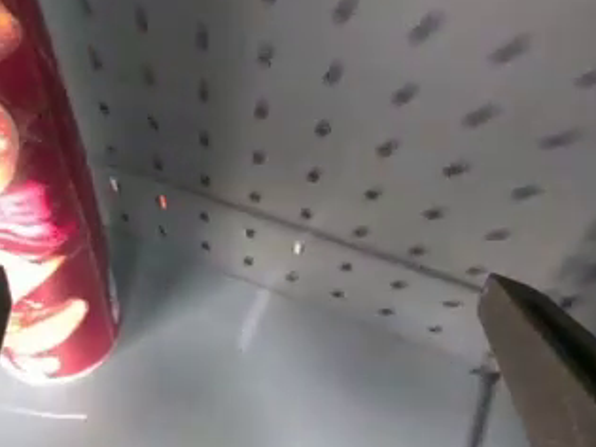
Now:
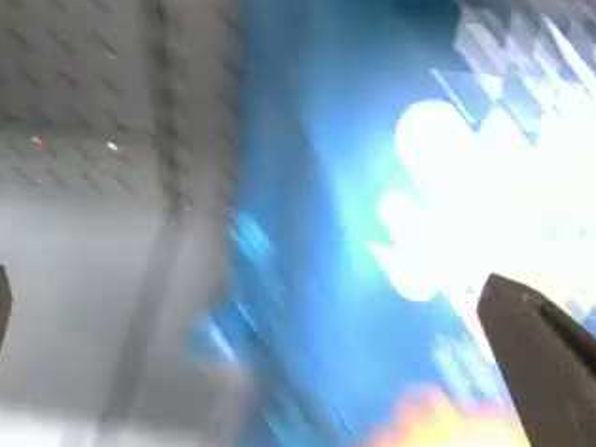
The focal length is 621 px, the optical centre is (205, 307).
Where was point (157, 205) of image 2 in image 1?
[461, 360]
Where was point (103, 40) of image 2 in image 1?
[511, 180]
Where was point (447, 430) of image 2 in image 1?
out of view
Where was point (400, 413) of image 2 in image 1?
out of view
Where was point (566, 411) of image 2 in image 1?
on the gripper
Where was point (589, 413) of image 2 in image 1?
on the gripper
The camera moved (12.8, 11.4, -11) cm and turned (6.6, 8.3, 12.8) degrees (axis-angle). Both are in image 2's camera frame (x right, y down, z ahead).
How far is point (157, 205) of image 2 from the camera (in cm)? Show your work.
Same point in image 1: (461, 360)
Lens distortion: small
With the camera's turn undone = (461, 360) rotated by (-6.6, -8.3, -12.8) degrees = (377, 382)
Shift in x = 377 - 157 = 220 px
Pixels from centre = 377 - 205 = 172 px
Depth = (focal length * move right - pixels from centre * move ahead) / shift = (621 * 12.8 - 172 * (-11)) / 220 = (7948.8 - (-1892)) / 220 = 9840.8 / 220 = 44.7 cm
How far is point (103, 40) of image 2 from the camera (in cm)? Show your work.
Same point in image 1: (511, 180)
Lens distortion: small
With the camera's turn undone = (511, 180) rotated by (-6.6, -8.3, -12.8) degrees = (377, 208)
Shift in x = 377 - 103 = 274 px
Pixels from centre = 377 - 205 = 172 px
Depth = (focal length * move right - pixels from centre * move ahead) / shift = (621 * 12.8 - 172 * (-11)) / 274 = (7948.8 - (-1892)) / 274 = 9840.8 / 274 = 35.9 cm
